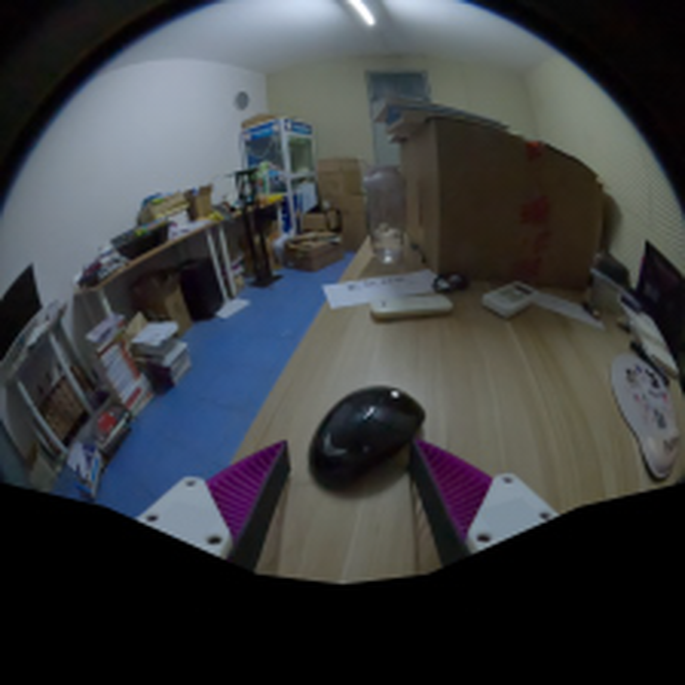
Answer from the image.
> Given 20 cm, is the point at (509, 337) nearer the camera than that?
no
> Given 50 cm, is the point at (423, 380) nearer the camera than that?
yes
> Given 53 cm, is the point at (527, 295) nearer the camera than that?
yes
